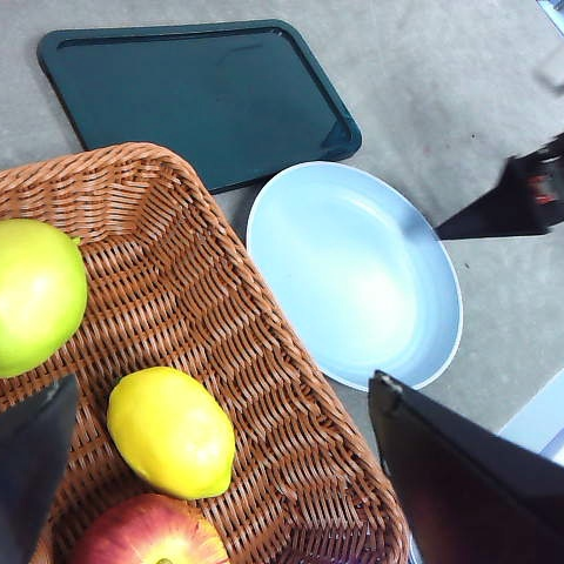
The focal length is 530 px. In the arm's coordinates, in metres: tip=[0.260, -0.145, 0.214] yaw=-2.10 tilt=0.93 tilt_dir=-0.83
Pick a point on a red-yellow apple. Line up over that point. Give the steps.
Red-yellow apple: pixel (149, 535)
Where the gripper would land: (95, 499)
Offset right in the picture ≈ 0.019 m
Offset up in the picture ≈ -0.021 m
Picture right, in the arm's axes = (cos(yaw), sin(yaw)) = (cos(-2.10), sin(-2.10)) = (-0.505, -0.863)
Picture up, in the arm's axes = (-sin(yaw), cos(yaw)) = (0.863, -0.505)
Move = offset right × picture right + offset up × picture up = 0.019 × (-0.505, -0.863) + (-0.021) × (0.863, -0.505) = (-0.028, -0.006) m
Goal = tip + move = (0.260, -0.145) + (-0.028, -0.006) = (0.232, -0.151) m
Length of the move = √((-0.028)² + (-0.006)²) = 0.029 m
Lined up to begin with (within 0.02 m)? 0.029 ≥ 0.02, so no
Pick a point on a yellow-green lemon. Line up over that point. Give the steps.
Yellow-green lemon: pixel (169, 431)
Where the gripper would land: (95, 499)
Offset right in the picture ≈ 0.025 m
Offset up in the picture ≈ 0.025 m
Picture right, in the arm's axes = (cos(yaw), sin(yaw)) = (cos(-2.10), sin(-2.10)) = (-0.505, -0.863)
Picture up, in the arm's axes = (-sin(yaw), cos(yaw)) = (0.863, -0.505)
Move = offset right × picture right + offset up × picture up = 0.025 × (-0.505, -0.863) + 0.025 × (0.863, -0.505) = (0.009, -0.034) m
Goal = tip + move = (0.260, -0.145) + (0.009, -0.034) = (0.269, -0.179) m
Length of the move = √(0.009² + (-0.034)²) = 0.035 m
Lined up to begin with (within 0.02 m)? 0.035 ≥ 0.02, so no
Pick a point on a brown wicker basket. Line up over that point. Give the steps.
Brown wicker basket: pixel (227, 342)
Where the gripper would land: (95, 499)
Offset right in the picture ≈ 0.070 m
Offset up in the picture ≈ 0.094 m
Picture right, in the arm's axes = (cos(yaw), sin(yaw)) = (cos(-2.10), sin(-2.10)) = (-0.505, -0.863)
Picture up, in the arm's axes = (-sin(yaw), cos(yaw)) = (0.863, -0.505)
Move = offset right × picture right + offset up × picture up = 0.070 × (-0.505, -0.863) + 0.094 × (0.863, -0.505) = (0.046, -0.108) m
Goal = tip + move = (0.260, -0.145) + (0.046, -0.108) = (0.306, -0.253) m
Length of the move = √(0.046² + (-0.108)²) = 0.117 m
Lined up to begin with (within 0.02 m)? 0.117 ≥ 0.02, so no
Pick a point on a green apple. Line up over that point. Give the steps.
Green apple: pixel (8, 296)
Where the gripper would land: (95, 499)
Offset right in the picture ≈ -0.061 m
Offset up in the picture ≈ 0.077 m
Picture right, in the arm's axes = (cos(yaw), sin(yaw)) = (cos(-2.10), sin(-2.10)) = (-0.505, -0.863)
Picture up, in the arm's axes = (-sin(yaw), cos(yaw)) = (0.863, -0.505)
Move = offset right × picture right + offset up × picture up = -0.061 × (-0.505, -0.863) + 0.077 × (0.863, -0.505) = (0.097, 0.014) m
Goal = tip + move = (0.260, -0.145) + (0.097, 0.014) = (0.357, -0.131) m
Length of the move = √(0.097² + 0.014²) = 0.098 m
Lined up to begin with (within 0.02 m)? 0.098 ≥ 0.02, so no
